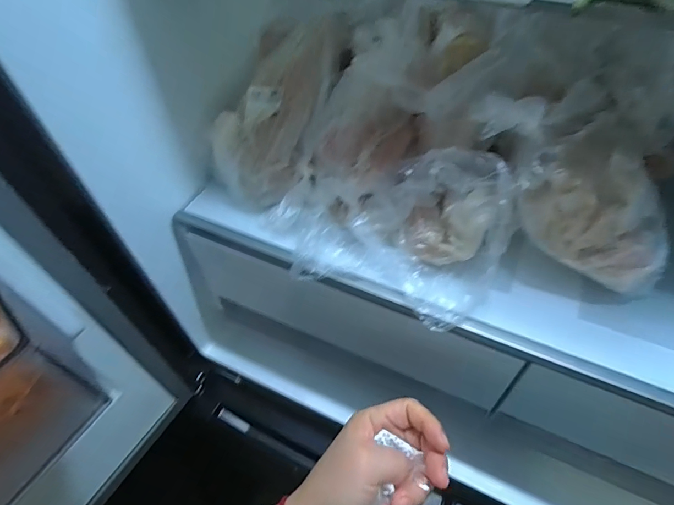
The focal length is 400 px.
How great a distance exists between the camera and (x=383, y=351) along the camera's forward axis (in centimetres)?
59.6

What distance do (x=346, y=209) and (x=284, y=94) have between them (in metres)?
0.137

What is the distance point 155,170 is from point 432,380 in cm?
46.5

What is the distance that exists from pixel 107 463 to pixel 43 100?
40.0cm

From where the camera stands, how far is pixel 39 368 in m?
0.213

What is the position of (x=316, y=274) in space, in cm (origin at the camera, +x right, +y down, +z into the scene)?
(-1.9, 2.0, 37.2)

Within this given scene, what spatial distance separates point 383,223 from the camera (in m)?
0.370

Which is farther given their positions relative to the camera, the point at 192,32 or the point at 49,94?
the point at 192,32

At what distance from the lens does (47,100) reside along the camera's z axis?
0.301 metres

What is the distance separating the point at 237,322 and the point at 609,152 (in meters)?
0.477

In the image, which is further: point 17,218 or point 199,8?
point 199,8

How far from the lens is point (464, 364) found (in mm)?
583

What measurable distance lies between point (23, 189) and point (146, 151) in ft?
0.458

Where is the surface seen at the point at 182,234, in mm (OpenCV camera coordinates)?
(-166, -19, 435)

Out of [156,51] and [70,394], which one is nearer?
[70,394]

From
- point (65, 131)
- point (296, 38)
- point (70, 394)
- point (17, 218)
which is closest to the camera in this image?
point (70, 394)

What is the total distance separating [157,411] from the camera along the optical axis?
51.7 cm

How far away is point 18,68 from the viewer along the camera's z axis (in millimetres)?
276

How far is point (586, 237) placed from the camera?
0.978 feet

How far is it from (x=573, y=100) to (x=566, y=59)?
0.055 metres

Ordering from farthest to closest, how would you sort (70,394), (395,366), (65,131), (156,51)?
(395,366) > (156,51) > (65,131) > (70,394)

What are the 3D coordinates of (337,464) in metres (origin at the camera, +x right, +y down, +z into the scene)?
(0.000, 0.155, 0.296)

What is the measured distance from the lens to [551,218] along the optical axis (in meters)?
0.307
